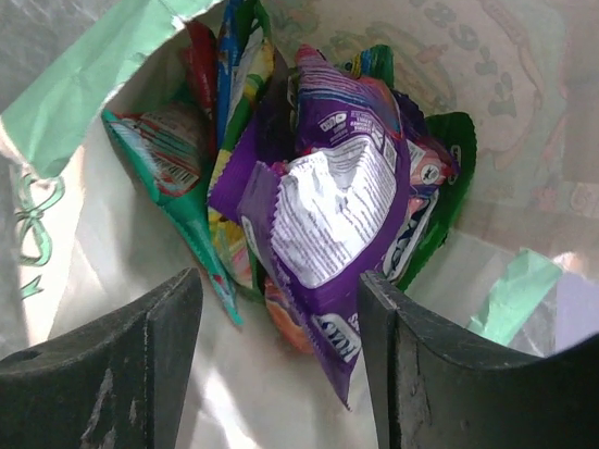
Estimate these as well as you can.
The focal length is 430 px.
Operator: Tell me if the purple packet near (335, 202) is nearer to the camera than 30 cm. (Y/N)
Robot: Y
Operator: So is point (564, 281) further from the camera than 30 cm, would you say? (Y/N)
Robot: Y
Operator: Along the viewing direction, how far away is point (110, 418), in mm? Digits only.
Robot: 75
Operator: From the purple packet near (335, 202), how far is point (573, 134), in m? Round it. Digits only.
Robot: 0.12
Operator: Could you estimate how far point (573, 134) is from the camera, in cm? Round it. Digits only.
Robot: 20
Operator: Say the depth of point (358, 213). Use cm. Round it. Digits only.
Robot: 18
